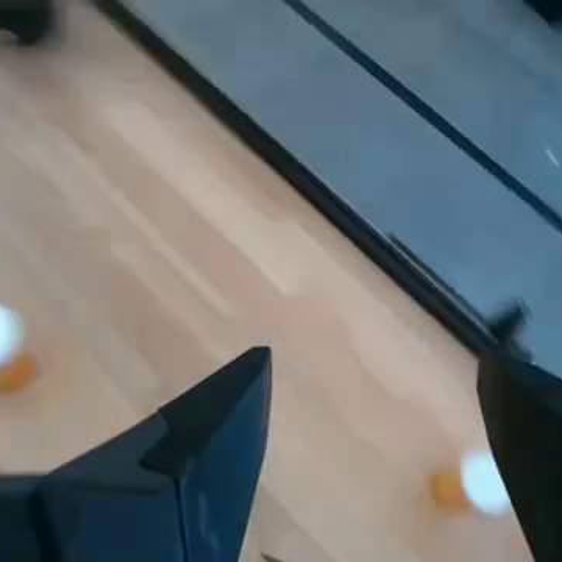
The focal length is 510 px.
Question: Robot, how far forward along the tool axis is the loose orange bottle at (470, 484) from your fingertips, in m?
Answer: 0.226 metres

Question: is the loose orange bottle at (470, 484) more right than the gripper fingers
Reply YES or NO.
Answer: YES

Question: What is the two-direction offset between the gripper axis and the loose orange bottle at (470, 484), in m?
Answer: right: 0.100 metres; down: 0.241 metres

